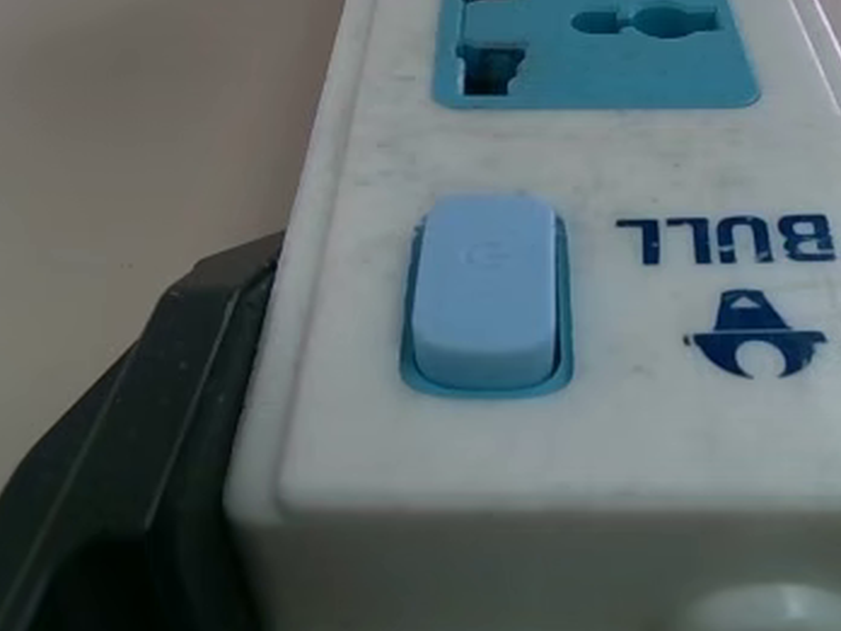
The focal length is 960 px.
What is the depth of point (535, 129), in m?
0.090
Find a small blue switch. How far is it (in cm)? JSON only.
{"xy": [484, 317], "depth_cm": 6.9}
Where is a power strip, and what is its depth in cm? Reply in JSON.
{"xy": [624, 409], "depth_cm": 6.7}
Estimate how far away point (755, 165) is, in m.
0.086
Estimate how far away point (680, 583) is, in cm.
6.7
